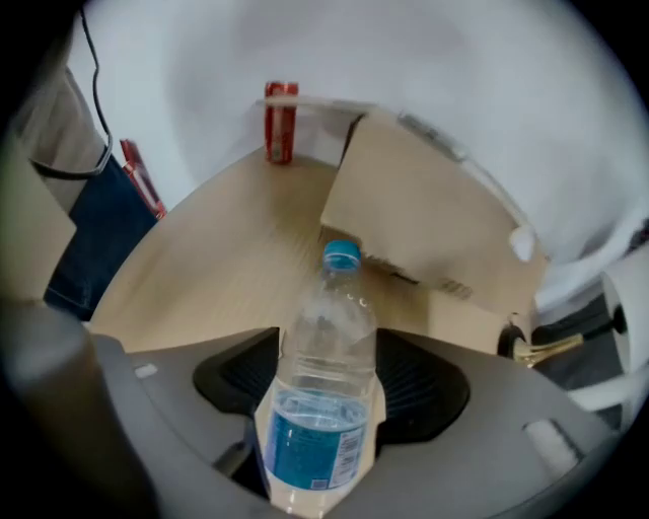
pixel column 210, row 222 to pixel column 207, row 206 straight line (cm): 7.8
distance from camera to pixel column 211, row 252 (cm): 27.9
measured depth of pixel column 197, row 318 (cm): 20.3
